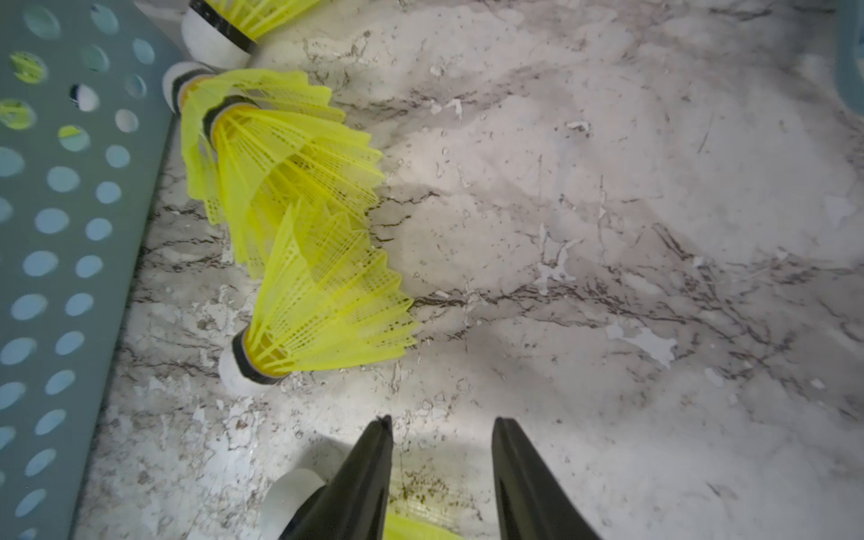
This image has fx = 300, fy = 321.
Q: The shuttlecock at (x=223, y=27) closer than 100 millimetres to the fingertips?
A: no
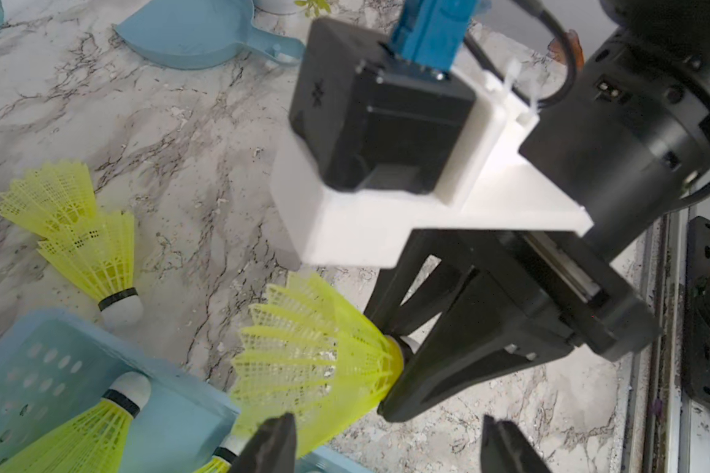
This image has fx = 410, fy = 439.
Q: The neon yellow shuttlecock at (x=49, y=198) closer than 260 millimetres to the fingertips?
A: no
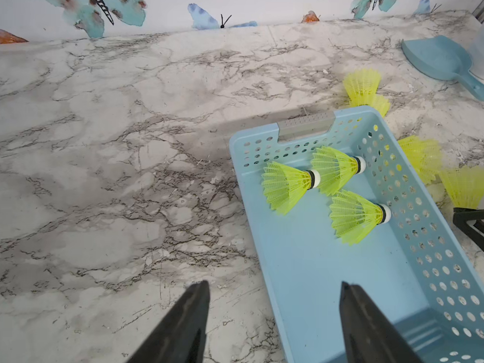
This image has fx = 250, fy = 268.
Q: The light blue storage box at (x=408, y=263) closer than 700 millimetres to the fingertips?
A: yes
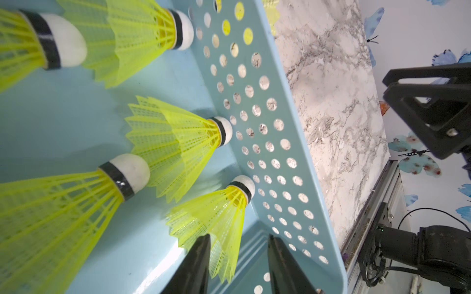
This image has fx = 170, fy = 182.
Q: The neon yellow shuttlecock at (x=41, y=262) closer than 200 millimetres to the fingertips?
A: yes
